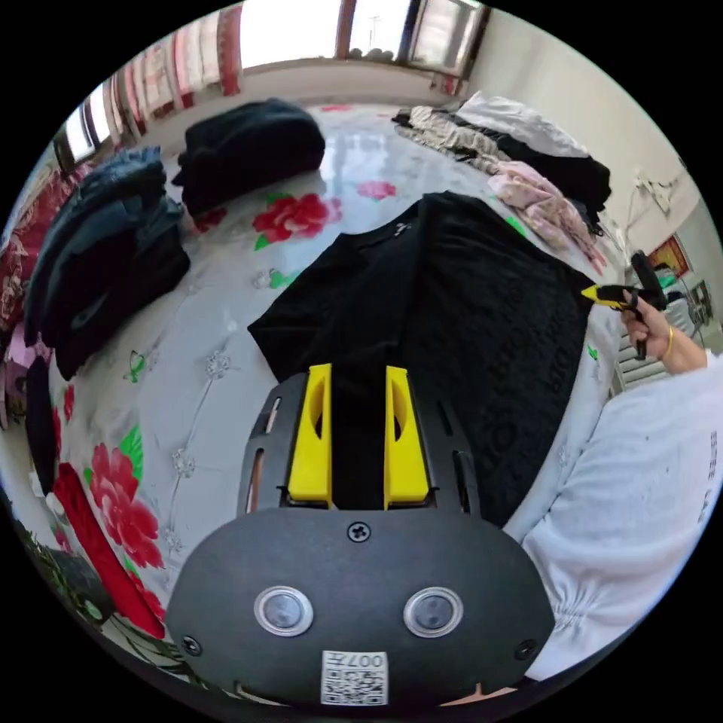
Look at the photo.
How far into the scene is point column 494, row 200, counting from the camera (inches)? Leave out the unit.
15.5
How far away does point column 254, row 312 sit from the point where this was shot (inches)? Leave out the unit.
9.8
How far from the camera would you say point column 207, row 388 is (inches)? Leave out the unit.
8.6
what is distance between point column 244, row 388 and point column 207, row 388
Use inches. Leave out the unit.
2.1
Determine the distance from point column 216, row 509 to point column 494, row 200. Use inches. Leave out the unit.
32.8
What is the depth value of point column 283, row 275 (inches)? Leave out the unit.
10.6
